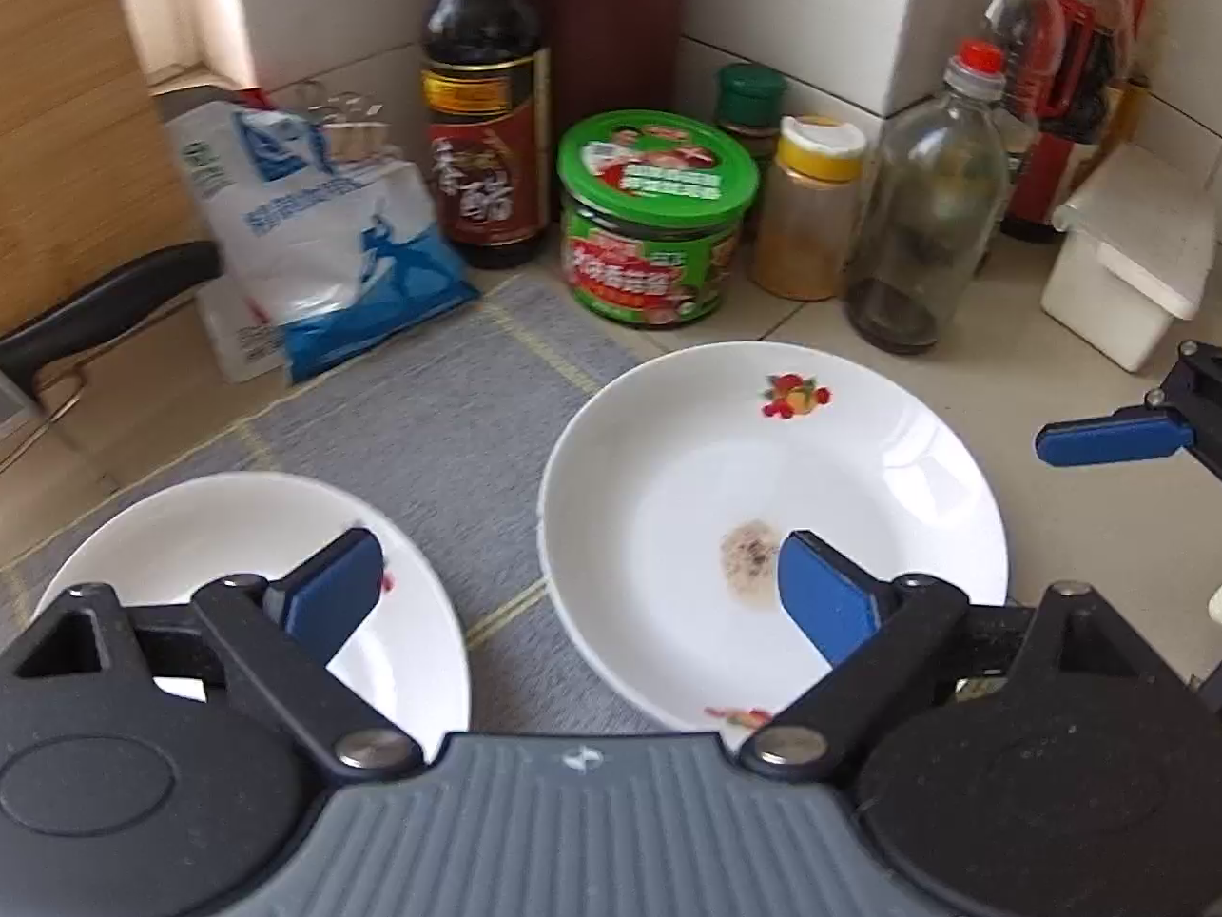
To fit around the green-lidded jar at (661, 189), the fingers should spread 9.2cm.
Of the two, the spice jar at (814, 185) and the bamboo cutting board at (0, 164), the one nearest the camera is the bamboo cutting board.
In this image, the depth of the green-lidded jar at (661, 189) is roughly 34.1cm.
